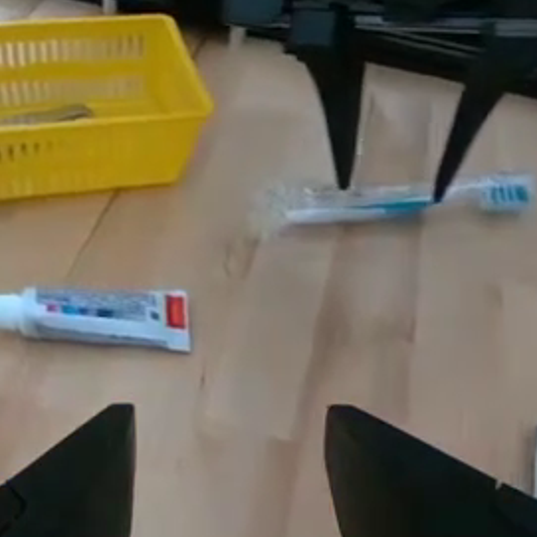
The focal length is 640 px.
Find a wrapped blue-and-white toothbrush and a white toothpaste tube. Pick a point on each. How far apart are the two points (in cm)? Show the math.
Wrapped blue-and-white toothbrush: pixel (399, 203), depth ≈ 38.5 cm
White toothpaste tube: pixel (86, 316), depth ≈ 30.3 cm
Difference in the image plane ≈ 19.0 cm
Depth difference = 38.5 - 30.3 = 8.2 cm
Straight-line distance = √(difference in the image plane² + depth difference²) = √(19.0² + 8.2²) = 20.7 cm
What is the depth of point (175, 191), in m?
0.39
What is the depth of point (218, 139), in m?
0.43
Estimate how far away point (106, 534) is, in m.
0.08
